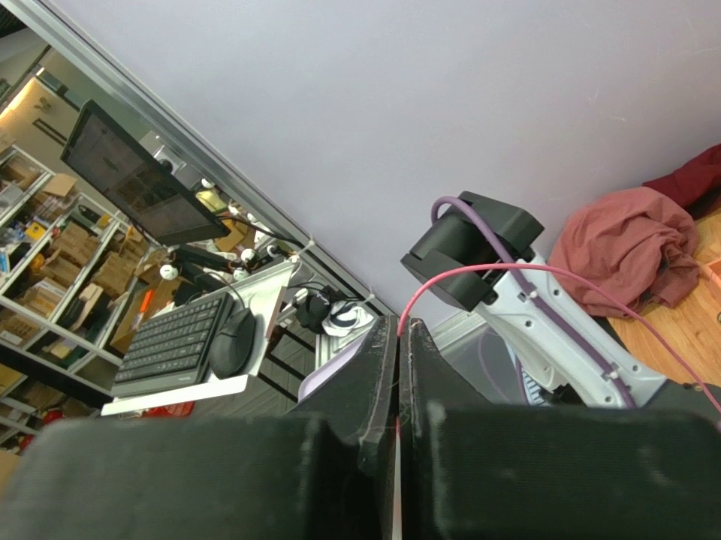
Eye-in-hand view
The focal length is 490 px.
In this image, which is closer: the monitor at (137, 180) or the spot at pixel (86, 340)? the monitor at (137, 180)
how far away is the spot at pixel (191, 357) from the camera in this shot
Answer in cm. 69.0 cm
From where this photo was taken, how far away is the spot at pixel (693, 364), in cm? 60.3 cm
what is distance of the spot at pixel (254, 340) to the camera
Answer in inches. 26.0 in
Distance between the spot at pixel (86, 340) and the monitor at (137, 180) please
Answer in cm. 294.4 cm
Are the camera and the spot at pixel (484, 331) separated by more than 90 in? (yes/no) no
